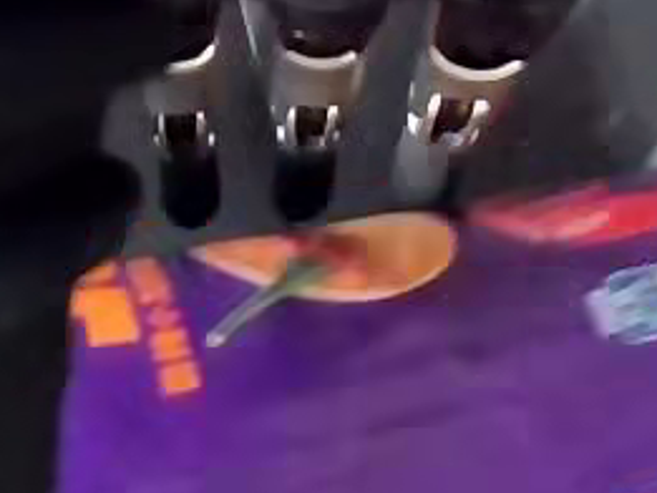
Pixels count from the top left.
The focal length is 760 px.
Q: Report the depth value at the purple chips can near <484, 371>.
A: about 10.8 centimetres
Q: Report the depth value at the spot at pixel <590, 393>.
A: about 11.2 centimetres
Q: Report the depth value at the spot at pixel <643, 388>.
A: about 11.5 centimetres
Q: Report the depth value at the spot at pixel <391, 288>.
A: about 10.9 centimetres
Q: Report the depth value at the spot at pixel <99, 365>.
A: about 9.1 centimetres
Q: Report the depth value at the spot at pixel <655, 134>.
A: about 17.2 centimetres
